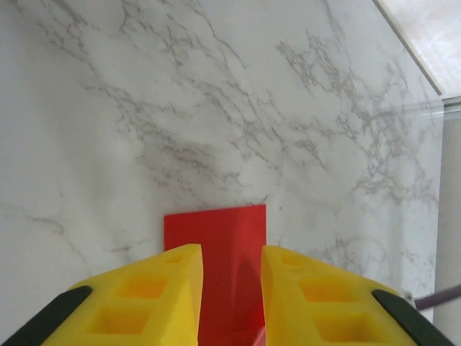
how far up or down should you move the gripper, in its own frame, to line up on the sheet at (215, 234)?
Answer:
2.8 in down
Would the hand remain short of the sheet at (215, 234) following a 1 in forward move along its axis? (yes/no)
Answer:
Yes
